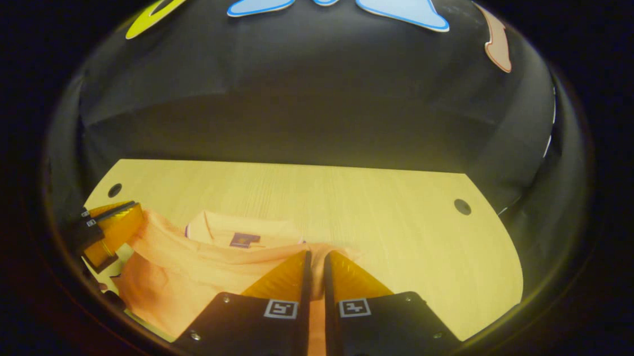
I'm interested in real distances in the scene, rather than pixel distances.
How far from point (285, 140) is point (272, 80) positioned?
133mm

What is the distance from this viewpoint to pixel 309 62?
221mm

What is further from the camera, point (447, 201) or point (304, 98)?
point (447, 201)

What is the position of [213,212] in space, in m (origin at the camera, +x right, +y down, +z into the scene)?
(-0.167, 0.064, 0.252)

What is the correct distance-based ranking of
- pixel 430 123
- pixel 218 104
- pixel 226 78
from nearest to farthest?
pixel 226 78 → pixel 218 104 → pixel 430 123

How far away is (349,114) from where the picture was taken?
0.967ft

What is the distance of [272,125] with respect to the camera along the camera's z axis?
1.007 feet

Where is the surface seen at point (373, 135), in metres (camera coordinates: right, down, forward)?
(0.110, -0.094, 0.328)

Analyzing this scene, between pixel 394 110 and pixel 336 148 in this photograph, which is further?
pixel 336 148

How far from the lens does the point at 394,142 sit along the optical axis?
34.1cm

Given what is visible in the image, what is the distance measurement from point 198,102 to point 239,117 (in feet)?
0.310

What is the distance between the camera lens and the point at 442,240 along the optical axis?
25.3 centimetres

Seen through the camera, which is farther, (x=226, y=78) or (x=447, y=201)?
(x=447, y=201)

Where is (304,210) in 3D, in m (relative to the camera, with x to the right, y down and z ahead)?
(-0.021, 0.060, 0.294)

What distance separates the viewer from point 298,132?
322mm

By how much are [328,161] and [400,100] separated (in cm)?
20.3

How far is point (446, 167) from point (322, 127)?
14.22 inches

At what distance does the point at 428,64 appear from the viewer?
203mm

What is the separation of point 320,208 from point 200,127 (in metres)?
0.294

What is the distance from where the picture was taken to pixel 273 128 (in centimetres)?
31.2

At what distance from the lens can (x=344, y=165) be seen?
0.390 m

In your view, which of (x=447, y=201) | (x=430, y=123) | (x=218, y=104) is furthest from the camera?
(x=447, y=201)

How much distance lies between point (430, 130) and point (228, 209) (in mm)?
427
